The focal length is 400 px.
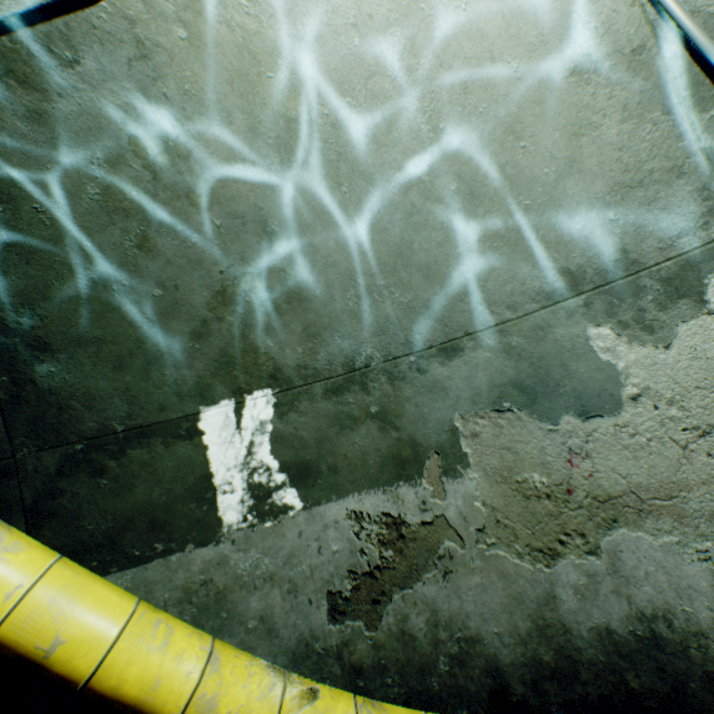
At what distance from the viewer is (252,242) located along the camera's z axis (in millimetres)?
2754

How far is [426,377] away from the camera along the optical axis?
9.67ft

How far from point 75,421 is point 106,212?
1529mm

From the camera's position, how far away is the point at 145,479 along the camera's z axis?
3029 mm

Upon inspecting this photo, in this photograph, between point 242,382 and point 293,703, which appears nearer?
point 293,703

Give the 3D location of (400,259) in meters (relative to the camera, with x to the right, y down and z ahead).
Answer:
(0.30, -0.68, 2.77)

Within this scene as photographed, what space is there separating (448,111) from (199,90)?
4.43 feet

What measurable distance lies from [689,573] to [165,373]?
3.58m

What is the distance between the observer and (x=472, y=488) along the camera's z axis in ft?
9.29

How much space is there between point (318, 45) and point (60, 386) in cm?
278

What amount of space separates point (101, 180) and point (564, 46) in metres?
2.59

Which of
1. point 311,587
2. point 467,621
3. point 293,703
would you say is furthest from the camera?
point 311,587

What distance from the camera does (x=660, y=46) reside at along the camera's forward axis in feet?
5.90

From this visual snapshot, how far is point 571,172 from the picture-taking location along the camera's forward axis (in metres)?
2.23

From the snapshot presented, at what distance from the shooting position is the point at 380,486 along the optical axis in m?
3.00

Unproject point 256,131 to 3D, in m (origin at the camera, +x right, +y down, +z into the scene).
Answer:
(-0.58, -1.30, 2.32)

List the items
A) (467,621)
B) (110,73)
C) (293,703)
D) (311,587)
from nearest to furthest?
(110,73) < (293,703) < (467,621) < (311,587)

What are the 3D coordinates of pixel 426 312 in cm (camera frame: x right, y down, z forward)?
(50, -32, 287)

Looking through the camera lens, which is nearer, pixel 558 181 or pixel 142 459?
pixel 558 181

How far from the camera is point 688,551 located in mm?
2229

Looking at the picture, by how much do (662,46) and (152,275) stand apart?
307 cm

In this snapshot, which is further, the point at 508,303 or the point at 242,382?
the point at 242,382

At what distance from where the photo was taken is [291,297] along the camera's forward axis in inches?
116
